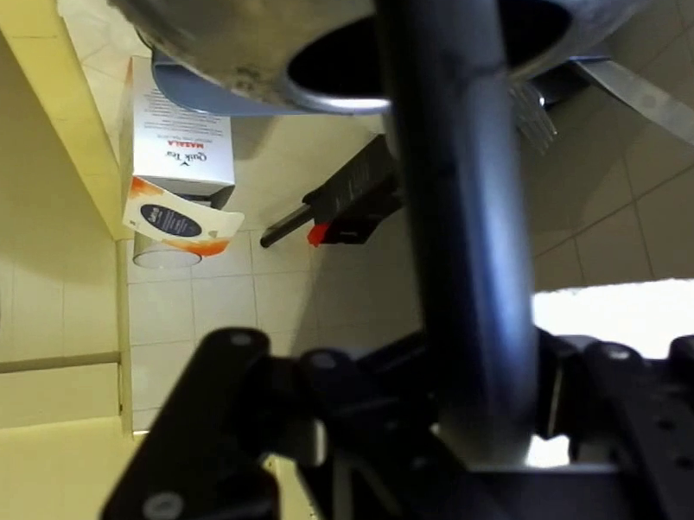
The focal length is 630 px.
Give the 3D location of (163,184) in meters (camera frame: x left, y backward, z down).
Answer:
(0.177, -0.612, -0.073)

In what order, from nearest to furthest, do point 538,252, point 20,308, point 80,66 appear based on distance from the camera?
point 80,66 → point 538,252 → point 20,308

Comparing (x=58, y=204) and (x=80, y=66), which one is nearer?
(x=80, y=66)

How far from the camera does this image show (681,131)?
42.5 cm

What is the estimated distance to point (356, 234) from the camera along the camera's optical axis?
1.03 m

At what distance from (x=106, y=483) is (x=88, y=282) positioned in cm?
34.4

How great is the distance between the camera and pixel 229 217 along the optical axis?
620 mm

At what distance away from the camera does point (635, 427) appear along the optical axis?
0.10 meters

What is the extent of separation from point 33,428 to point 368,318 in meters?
0.59

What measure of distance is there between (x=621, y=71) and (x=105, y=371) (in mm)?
936

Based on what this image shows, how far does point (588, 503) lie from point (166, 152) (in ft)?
1.87

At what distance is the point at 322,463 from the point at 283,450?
0.057ft

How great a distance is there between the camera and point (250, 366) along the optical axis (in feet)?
0.40

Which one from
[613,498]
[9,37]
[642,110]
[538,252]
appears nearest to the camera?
[613,498]

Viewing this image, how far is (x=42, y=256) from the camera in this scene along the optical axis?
1119mm

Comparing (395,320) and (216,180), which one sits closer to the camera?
(216,180)

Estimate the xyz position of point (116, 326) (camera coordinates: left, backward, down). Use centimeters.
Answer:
(40.6, -111.5, 11.6)

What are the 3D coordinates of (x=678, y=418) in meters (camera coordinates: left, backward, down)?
(-0.050, -0.096, 0.024)

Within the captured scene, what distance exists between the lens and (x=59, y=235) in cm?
113.3

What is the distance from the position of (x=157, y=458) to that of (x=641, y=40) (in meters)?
0.62

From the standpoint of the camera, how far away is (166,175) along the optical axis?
0.60 meters

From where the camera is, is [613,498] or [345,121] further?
[345,121]

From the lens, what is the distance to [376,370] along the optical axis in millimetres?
125
